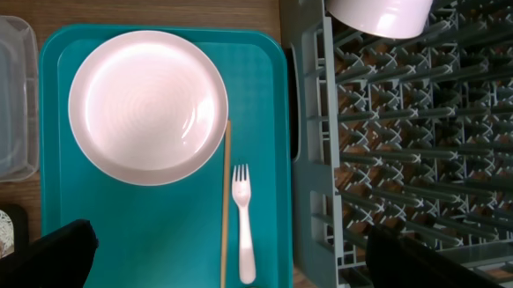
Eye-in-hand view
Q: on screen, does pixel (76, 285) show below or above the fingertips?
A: Pixel (76, 285) appears below the fingertips in the picture.
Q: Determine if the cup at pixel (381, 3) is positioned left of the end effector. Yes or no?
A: No.
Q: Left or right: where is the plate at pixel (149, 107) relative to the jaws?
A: Left, as far as I can tell.
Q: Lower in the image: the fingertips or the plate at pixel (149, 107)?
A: The fingertips are lower in the image.
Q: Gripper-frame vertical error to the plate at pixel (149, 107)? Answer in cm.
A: The gripper should go 5.7 centimeters down.
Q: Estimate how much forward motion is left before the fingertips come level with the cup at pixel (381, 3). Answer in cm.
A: Close to 27.2 centimeters.
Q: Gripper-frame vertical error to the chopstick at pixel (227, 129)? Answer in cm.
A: The gripper should go 8.9 centimeters down.
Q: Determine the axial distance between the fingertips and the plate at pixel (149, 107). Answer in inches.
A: Around 10.5 inches to go.
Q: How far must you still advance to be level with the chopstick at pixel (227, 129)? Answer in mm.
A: Looks like 269 millimeters.
